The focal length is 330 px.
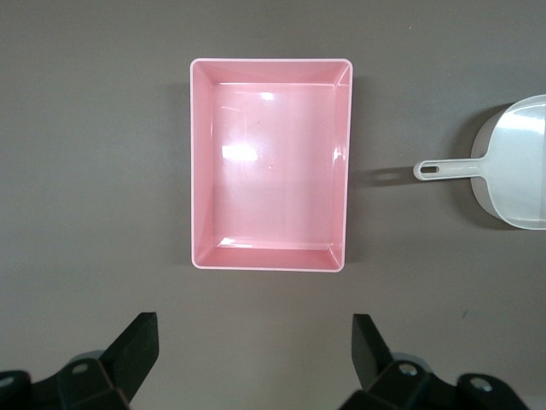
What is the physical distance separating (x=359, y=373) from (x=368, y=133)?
0.52 m

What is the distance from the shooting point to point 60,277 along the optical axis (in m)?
0.64

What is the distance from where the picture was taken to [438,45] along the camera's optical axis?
573mm

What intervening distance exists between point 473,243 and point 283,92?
0.45m

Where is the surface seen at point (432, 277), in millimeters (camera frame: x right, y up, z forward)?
(295, -129, 619)

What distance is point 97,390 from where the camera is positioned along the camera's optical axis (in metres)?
0.09

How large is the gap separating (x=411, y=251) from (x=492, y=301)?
18.5 cm

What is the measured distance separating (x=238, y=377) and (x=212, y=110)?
51.6 centimetres

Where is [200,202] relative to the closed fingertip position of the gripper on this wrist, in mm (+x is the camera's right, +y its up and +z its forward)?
(-115, 72, 384)

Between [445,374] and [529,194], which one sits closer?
[529,194]

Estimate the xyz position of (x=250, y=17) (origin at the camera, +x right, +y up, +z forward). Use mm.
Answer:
(-45, 337, 579)

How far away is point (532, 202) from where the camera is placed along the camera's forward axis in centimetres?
59.3

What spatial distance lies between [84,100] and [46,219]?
9.44 inches

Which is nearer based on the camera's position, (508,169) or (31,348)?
(508,169)

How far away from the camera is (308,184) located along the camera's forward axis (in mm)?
606

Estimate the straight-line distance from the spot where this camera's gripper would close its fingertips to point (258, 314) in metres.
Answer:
0.50

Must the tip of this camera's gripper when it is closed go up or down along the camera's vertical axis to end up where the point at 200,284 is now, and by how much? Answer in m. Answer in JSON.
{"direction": "down", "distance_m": 0.083}

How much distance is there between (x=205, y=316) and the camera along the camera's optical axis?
0.64m

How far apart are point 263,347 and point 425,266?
1.140 ft

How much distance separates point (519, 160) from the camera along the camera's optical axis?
1.922ft

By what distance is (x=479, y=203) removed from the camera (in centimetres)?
58.8

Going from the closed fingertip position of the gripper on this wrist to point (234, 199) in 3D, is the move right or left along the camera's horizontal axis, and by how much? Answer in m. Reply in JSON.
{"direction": "left", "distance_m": 0.067}

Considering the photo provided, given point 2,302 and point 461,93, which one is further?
point 2,302

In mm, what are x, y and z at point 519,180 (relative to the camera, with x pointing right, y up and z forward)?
(439, 50, 590)

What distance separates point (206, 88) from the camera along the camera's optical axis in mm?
557
